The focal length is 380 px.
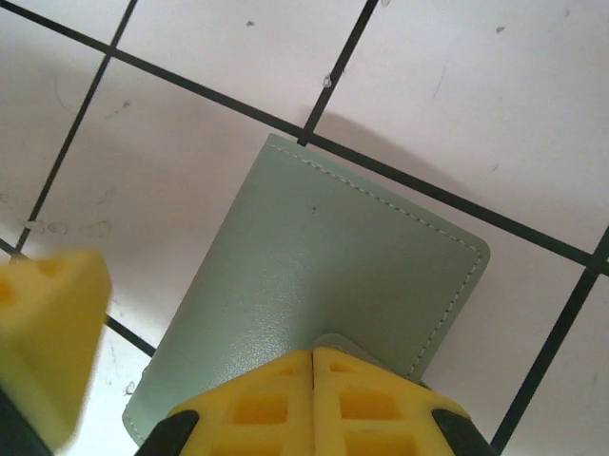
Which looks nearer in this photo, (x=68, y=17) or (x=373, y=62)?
(x=373, y=62)

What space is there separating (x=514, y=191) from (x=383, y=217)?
4.6 cm

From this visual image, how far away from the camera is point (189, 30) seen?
6.00 inches

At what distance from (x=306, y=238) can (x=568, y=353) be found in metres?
0.08

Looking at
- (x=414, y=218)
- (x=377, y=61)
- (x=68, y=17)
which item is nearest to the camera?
(x=414, y=218)

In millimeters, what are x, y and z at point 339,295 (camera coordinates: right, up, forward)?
(10, -18, 104)

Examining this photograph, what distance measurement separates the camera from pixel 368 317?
0.340ft

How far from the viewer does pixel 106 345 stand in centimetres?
15.1

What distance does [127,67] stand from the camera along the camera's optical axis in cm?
15.9

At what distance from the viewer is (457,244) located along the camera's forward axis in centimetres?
10.2

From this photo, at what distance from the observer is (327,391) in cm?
6.9

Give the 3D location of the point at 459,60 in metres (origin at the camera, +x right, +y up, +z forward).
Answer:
(0.051, 0.057, 0.124)

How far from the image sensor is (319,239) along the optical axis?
10.6 cm

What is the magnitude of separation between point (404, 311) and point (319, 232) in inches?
1.26

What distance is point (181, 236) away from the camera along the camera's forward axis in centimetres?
14.6

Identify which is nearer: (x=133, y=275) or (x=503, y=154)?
(x=503, y=154)

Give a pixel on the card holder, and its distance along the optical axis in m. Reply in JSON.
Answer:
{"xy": [314, 256], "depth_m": 0.106}

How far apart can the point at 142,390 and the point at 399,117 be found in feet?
0.40
